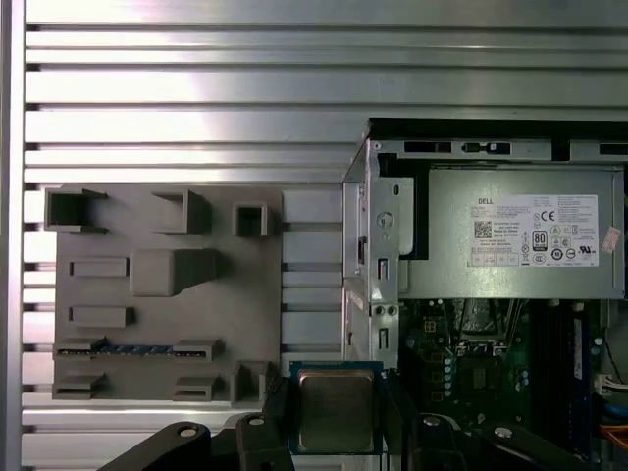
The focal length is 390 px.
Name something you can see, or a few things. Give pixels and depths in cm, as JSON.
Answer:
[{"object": "cpu", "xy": [336, 409], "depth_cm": 15.1}]

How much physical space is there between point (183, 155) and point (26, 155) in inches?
6.18

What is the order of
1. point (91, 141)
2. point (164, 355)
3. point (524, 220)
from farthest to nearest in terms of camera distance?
point (91, 141), point (164, 355), point (524, 220)

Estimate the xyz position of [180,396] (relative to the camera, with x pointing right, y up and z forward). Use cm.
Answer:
(-12.1, -14.3, 35.3)

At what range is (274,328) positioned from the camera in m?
0.377

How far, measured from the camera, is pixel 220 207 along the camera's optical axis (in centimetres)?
37.8

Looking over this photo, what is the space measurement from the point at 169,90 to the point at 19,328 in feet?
0.917

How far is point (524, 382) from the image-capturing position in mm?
357

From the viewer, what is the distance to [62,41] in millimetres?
387

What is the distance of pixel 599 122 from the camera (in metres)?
0.214

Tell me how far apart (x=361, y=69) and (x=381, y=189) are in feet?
0.740

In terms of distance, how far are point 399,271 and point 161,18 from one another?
354 millimetres

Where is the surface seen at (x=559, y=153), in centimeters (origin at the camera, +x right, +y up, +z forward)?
(14.1, 5.0, 21.9)

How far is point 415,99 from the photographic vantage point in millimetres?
387

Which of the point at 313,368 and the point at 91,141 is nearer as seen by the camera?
the point at 313,368

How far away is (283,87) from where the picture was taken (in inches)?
15.22

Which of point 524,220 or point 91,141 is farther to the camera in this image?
point 91,141

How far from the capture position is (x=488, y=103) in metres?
0.388
